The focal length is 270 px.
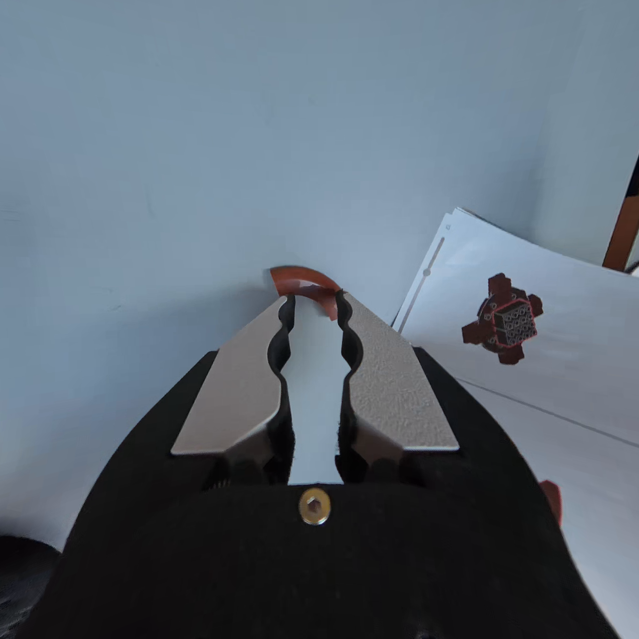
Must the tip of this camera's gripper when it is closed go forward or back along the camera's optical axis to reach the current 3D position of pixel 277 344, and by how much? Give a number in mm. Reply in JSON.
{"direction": "back", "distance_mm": 53}

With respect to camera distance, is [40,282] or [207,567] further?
[40,282]

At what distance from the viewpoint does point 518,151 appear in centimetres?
15.9

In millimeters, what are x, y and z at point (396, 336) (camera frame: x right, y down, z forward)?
(29, 6, 101)

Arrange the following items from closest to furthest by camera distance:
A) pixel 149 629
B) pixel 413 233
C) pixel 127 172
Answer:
pixel 149 629 → pixel 127 172 → pixel 413 233

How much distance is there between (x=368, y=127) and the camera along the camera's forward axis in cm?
14.5

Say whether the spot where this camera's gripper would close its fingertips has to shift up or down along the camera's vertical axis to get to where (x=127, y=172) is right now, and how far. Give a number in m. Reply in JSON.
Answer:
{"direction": "up", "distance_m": 0.061}

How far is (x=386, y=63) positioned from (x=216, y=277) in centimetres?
14.4

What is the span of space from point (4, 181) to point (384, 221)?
0.631 feet

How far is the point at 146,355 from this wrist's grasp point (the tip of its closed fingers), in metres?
0.11

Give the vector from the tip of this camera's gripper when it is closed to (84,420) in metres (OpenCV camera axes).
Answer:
(-0.145, 0.076, 0.014)

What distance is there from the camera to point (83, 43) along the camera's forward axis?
0.12 m

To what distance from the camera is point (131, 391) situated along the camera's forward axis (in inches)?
6.57

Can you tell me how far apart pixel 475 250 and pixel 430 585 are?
0.570 ft

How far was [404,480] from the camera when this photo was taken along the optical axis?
0.07 metres

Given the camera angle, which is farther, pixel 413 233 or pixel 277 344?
pixel 413 233

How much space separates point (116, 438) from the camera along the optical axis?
0.17 m

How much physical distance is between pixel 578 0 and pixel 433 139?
0.10 meters

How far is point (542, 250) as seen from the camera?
0.543 feet

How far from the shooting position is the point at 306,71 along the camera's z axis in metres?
0.13

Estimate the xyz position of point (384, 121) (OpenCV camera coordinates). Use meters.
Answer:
(0.035, -0.107, 0.145)

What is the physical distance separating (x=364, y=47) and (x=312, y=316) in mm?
142

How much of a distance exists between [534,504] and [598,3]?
0.25 m

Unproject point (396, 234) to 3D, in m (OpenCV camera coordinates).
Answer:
(0.047, -0.052, 0.163)

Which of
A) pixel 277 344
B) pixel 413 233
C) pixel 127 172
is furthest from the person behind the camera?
pixel 413 233

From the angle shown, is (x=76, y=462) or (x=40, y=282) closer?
(x=40, y=282)

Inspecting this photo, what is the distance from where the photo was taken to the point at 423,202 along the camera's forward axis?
0.16 m
